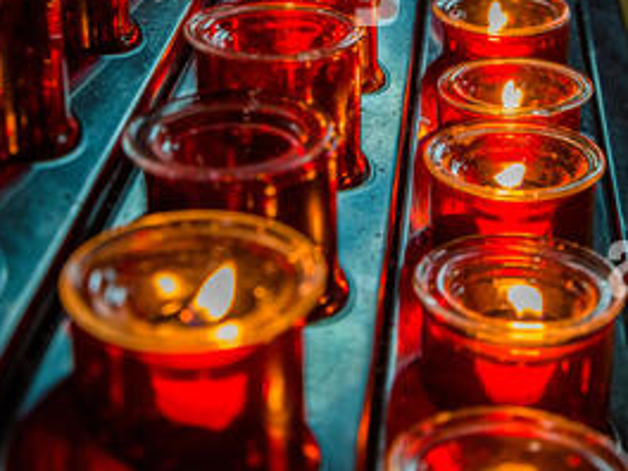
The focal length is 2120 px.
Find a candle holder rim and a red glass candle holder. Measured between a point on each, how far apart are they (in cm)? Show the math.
Candle holder rim: pixel (196, 338), depth ~ 49.4 cm
Red glass candle holder: pixel (181, 367), depth ~ 49.8 cm
Offset in the image plane ~ 0.8 cm
Depth offset = 49.8 - 49.4 = 0.4 cm
Straight-line distance = sqrt(offset in the image plane**2 + depth offset**2) = sqrt(0.8**2 + 0.4**2) = 0.9 cm
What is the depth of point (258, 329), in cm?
49.9
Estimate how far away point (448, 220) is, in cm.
64.6
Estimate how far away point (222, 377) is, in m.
0.502
